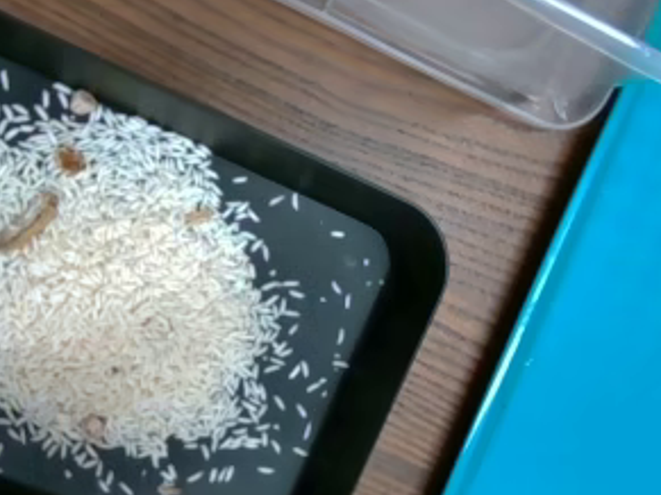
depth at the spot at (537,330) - 311 mm
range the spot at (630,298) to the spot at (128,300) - 210 mm
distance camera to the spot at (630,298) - 319 mm
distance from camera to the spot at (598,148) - 301 mm
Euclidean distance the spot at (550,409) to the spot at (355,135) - 143 mm
